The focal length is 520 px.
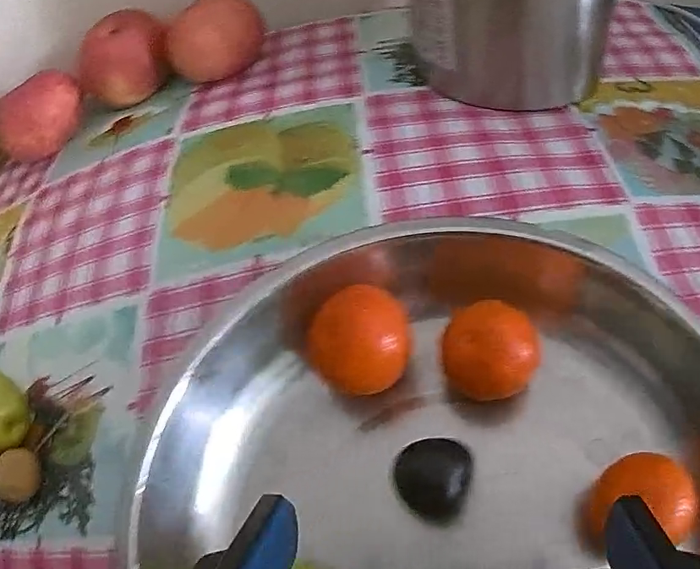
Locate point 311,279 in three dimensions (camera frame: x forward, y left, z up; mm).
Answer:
(202, 15, 2)

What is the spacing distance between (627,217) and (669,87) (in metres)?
0.143

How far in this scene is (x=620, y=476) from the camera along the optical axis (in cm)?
14.1

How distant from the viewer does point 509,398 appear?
189 mm

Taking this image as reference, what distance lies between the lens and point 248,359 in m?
0.199

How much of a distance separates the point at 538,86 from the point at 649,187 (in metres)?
0.087

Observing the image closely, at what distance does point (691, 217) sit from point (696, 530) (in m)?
0.158

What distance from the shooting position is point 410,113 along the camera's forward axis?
0.973ft

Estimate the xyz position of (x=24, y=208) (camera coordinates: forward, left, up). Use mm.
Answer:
(330, 245, 66)

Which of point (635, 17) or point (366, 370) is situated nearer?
point (366, 370)

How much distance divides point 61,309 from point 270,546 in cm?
22.9

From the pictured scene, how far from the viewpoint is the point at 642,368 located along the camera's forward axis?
174 mm

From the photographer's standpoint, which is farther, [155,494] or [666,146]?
[666,146]

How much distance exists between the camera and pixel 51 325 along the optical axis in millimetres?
259

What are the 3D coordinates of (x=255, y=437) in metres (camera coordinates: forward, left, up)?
(0.196, 0.038, -0.059)

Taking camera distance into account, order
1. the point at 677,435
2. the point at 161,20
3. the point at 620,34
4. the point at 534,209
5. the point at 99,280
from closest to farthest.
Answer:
1. the point at 677,435
2. the point at 534,209
3. the point at 99,280
4. the point at 620,34
5. the point at 161,20

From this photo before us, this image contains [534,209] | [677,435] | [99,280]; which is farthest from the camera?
[99,280]

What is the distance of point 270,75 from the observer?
1.160ft

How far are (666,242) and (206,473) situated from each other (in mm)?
229

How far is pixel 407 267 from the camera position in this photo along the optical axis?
20.5 centimetres

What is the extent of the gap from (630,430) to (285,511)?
137mm

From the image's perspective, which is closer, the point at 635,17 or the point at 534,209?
the point at 534,209

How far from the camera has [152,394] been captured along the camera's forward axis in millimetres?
221
